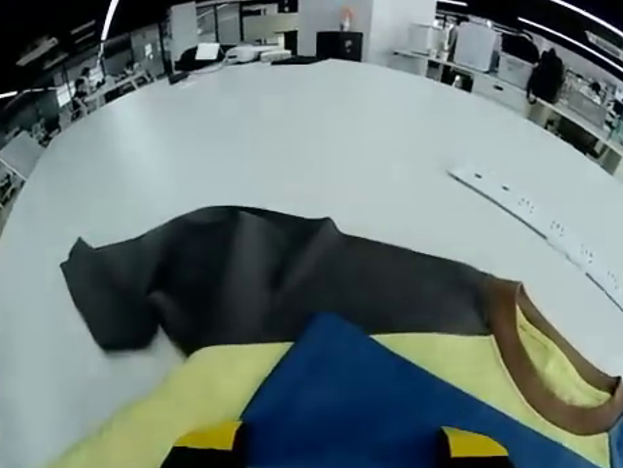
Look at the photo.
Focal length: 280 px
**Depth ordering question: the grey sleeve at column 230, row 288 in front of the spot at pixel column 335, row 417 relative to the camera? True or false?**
False

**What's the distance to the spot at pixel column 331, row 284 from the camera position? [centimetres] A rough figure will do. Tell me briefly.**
It's 17 cm away.

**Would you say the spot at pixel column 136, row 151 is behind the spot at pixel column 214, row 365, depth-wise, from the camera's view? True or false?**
True

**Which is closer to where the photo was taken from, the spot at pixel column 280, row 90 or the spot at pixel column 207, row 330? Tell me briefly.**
The spot at pixel column 207, row 330 is the nearer one.

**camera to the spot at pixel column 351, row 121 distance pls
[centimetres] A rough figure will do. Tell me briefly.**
Roughly 39 cm from the viewpoint.

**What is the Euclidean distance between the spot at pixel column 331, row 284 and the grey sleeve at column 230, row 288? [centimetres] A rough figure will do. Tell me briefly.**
Straight line: 6 cm.

